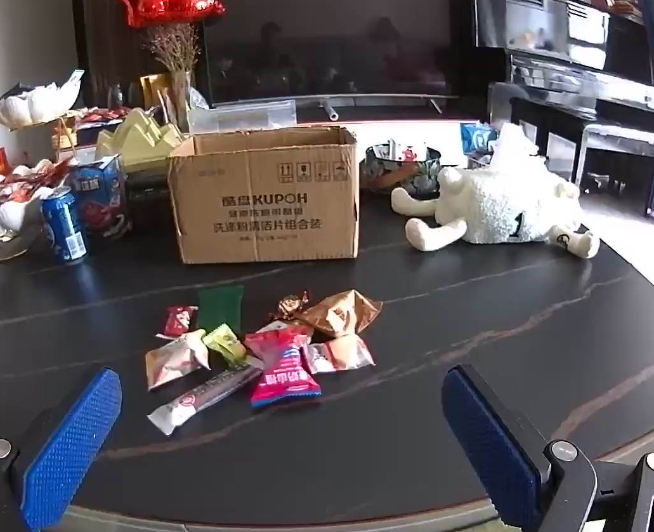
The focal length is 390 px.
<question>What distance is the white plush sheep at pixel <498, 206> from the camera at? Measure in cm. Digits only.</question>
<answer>52.1</answer>
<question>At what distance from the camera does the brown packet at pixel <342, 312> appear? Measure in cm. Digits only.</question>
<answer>37.4</answer>
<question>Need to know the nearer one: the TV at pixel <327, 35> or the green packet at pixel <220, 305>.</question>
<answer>green packet</answer>
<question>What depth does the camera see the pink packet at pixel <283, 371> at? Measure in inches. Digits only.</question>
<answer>12.6</answer>
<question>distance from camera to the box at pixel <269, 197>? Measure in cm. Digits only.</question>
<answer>46.0</answer>
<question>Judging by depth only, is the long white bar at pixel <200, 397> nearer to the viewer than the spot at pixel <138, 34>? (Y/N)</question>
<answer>Y</answer>
